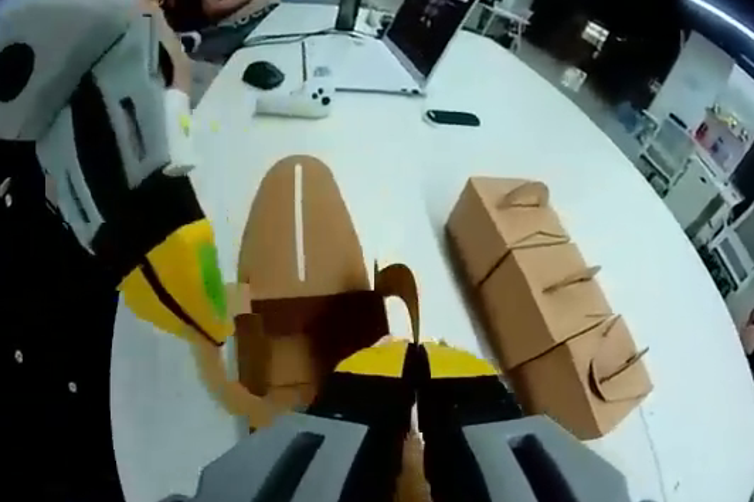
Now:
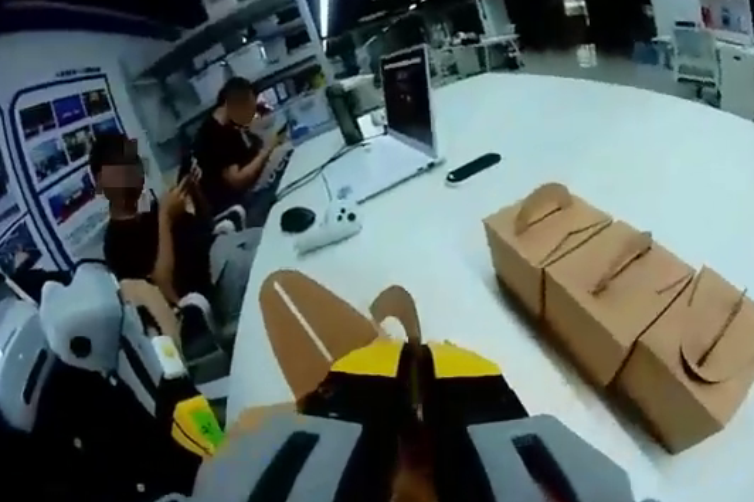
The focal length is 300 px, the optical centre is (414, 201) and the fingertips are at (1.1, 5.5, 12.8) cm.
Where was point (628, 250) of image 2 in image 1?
[579, 272]
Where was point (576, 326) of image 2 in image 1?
[513, 308]
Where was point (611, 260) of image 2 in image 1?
[568, 273]
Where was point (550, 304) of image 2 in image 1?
[495, 279]
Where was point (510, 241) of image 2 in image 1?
[491, 212]
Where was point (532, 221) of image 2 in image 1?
[513, 204]
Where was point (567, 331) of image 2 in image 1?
[500, 307]
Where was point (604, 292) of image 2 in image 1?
[551, 294]
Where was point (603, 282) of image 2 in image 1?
[555, 286]
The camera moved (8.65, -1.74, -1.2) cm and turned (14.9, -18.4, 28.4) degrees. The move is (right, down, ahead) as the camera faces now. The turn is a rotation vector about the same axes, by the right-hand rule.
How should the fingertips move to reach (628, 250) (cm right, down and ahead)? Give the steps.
Match in image 1: (579, 272)
Lens distortion: large, but it mostly cancels out here
Corrected for the turn = (579, 272) rotated by (-14.9, 18.4, -28.4) degrees = (801, 239)
Shift in x = 801 - 628 = 173 px
Pixels from centre = 801 - 414 = 387 px
Depth = (focal length * move right - pixels from centre * move ahead) / shift = (300 * 8.65 - 387 * (-1.2)) / 173 = (2595 - (-464.4)) / 173 = 3059.4 / 173 = 17.7 cm
Right of the camera ~ 15.7 cm
Down from the camera ~ 3.5 cm
From the fingertips = (right, down, depth) - fingertips = (15.7, 3.5, 17.7) - (1.1, 5.5, 12.8) = (14.6, -2.0, 4.9) cm
Would closing now pinch that exact spot? no
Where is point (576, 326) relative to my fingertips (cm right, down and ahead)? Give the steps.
Match in image 1: (513, 308)
Lens distortion: large, but it mostly cancels out here
Corrected for the turn = (513, 308) rotated by (-14.9, 18.4, -28.4) degrees = (739, 326)
Shift in x = 739 - 576 = 163 px
Pixels from centre = 739 - 414 = 325 px
Depth = (focal length * move right - pixels from centre * move ahead) / shift = (300 * 8.65 - 325 * (-1.2)) / 163 = (2595 - (-390)) / 163 = 2985 / 163 = 18.3 cm
Right of the camera ~ 11.8 cm
Down from the camera ~ 9.2 cm
From the fingertips = (right, down, depth) - fingertips = (11.8, 9.2, 18.3) - (1.1, 5.5, 12.8) = (10.7, 3.7, 5.5) cm
Would closing now pinch that exact spot? no
